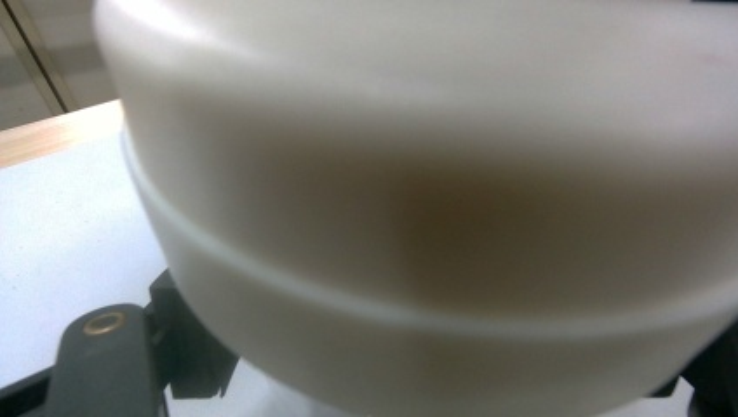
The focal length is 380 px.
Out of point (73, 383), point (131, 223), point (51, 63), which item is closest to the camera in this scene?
point (73, 383)

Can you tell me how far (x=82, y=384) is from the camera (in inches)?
1.90

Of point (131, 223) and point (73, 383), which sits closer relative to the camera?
point (73, 383)

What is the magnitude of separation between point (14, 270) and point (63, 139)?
157 millimetres

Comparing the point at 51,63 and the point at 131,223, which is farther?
the point at 51,63

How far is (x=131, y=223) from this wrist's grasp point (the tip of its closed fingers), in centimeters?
13.4

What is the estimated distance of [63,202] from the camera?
183 millimetres

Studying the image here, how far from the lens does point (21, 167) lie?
202mm

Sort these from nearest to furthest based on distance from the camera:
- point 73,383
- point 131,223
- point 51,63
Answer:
1. point 73,383
2. point 131,223
3. point 51,63

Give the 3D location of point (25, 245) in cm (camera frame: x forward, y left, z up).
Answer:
(16.0, 14.7, -1.6)

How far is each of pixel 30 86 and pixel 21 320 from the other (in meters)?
1.267

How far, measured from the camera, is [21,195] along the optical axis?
0.607 ft

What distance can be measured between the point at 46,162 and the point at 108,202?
0.060 metres

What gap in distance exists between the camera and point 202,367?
0.066m

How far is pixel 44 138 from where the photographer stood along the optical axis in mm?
268

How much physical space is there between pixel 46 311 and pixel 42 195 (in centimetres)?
7.9

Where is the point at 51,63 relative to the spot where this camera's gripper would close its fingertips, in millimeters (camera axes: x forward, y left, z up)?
(932, 896, 414)

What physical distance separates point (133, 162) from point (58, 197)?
38mm

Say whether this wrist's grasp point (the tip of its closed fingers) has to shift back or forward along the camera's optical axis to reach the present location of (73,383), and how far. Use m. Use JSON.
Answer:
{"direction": "back", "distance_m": 0.065}

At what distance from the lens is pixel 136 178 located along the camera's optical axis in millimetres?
198

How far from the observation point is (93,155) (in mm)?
213

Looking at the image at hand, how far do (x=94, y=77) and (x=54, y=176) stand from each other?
121.4 centimetres

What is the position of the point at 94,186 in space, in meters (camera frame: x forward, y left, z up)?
(0.192, 0.140, 0.011)

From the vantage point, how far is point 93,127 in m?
0.282

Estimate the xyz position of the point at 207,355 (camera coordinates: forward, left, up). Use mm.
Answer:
(66, 28, -26)
